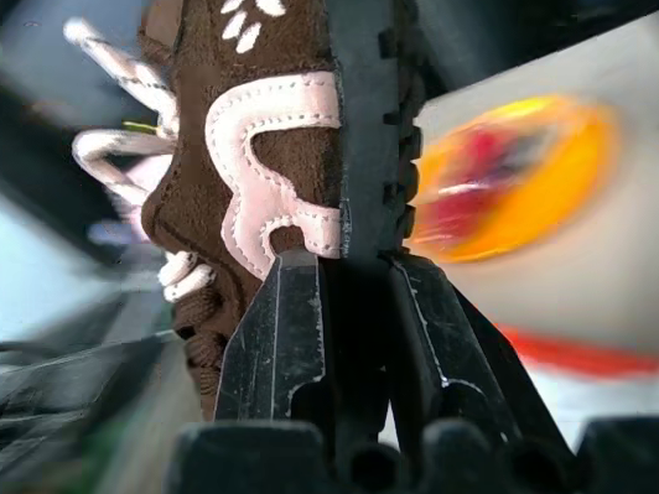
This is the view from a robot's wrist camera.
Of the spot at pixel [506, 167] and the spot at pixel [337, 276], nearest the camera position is the spot at pixel [337, 276].
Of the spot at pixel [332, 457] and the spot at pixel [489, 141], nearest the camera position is the spot at pixel [332, 457].
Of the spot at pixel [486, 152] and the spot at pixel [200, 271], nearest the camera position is the spot at pixel [200, 271].
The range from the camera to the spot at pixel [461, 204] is 42.3 centimeters.
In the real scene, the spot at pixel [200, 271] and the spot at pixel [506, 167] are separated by 35.8 centimeters, point to point.
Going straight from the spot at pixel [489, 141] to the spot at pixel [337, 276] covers 41.6 centimeters.
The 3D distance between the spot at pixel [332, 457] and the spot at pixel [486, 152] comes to 43.2 centimeters.
